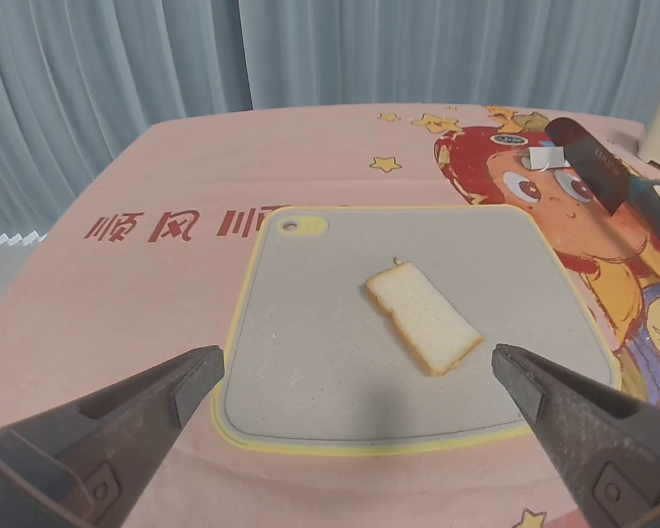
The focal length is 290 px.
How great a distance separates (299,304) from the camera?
0.204 m

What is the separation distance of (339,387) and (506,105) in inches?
48.79

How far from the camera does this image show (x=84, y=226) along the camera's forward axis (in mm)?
287

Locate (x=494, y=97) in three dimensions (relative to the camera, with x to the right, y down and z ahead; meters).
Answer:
(0.649, -0.635, 0.907)

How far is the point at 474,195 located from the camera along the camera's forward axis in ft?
0.922

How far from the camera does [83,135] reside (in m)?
0.962

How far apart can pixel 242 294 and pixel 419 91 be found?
1009 mm

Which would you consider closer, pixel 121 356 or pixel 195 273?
pixel 121 356

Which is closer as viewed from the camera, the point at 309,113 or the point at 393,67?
the point at 309,113

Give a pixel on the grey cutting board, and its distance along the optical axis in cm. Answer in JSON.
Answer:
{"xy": [316, 341], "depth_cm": 18.5}

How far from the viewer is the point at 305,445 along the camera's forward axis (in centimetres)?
14.5

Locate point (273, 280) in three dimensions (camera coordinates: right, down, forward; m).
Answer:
(-0.043, 0.013, 0.220)

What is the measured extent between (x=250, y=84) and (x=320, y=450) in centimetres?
100.0

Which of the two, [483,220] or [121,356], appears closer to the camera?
[121,356]

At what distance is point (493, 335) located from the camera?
0.574 feet

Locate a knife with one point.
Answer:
[630, 189]

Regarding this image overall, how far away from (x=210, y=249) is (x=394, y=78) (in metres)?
0.940

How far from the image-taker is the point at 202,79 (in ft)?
2.734

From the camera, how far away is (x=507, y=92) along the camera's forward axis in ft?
2.902
